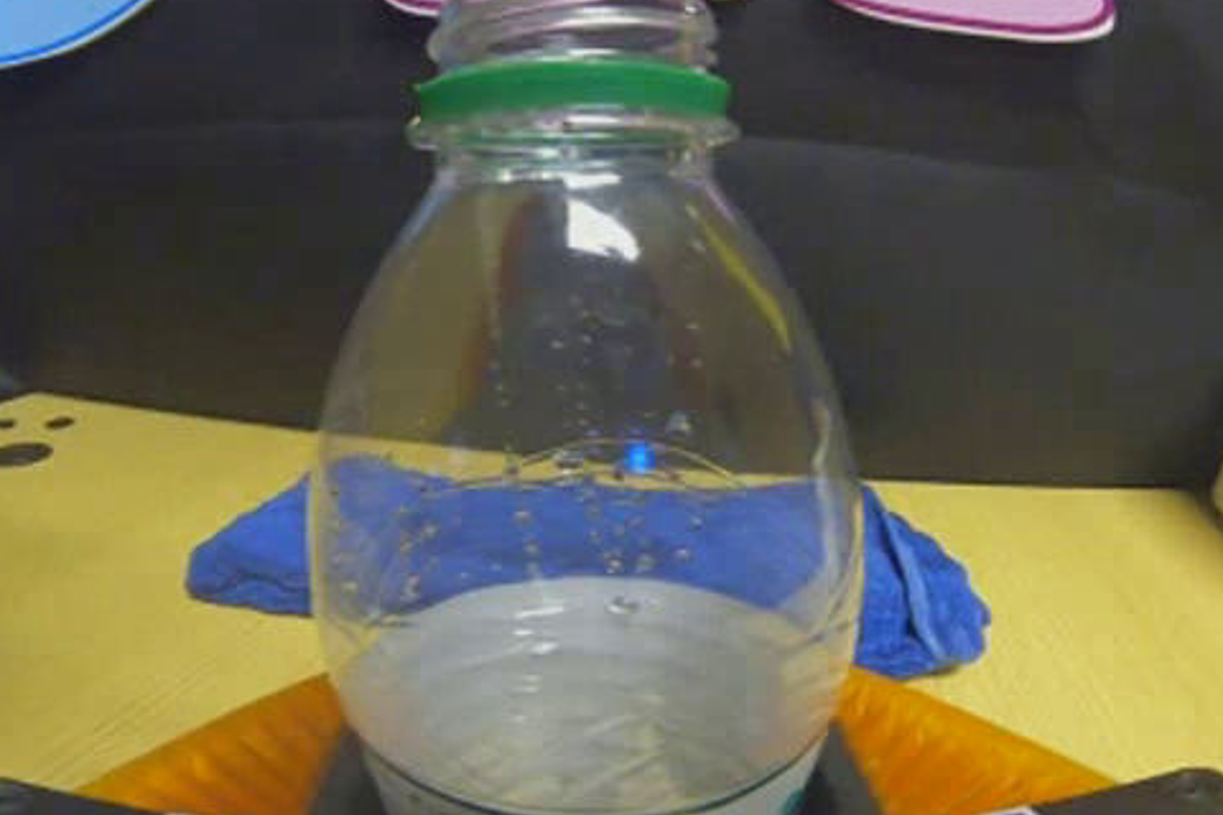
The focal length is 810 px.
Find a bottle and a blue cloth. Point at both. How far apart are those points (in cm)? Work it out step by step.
Bottle: at (589, 556), depth ≈ 7.8 cm
Blue cloth: at (747, 548), depth ≈ 8.0 cm
Offset across the image ≈ 1.6 cm
Depth offset = 8.0 − 7.8 = 0.2 cm
Straight-line distance = √(offset across the image² + depth offset²) = √(1.6² + 0.2²) = 1.6 cm
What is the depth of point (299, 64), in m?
0.399
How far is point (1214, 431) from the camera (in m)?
0.416
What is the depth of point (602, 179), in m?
0.082
